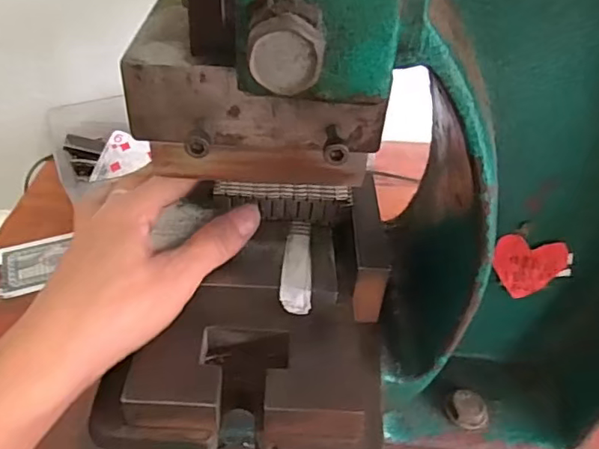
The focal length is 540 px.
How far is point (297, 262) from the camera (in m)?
0.27
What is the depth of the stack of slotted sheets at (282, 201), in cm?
29.2
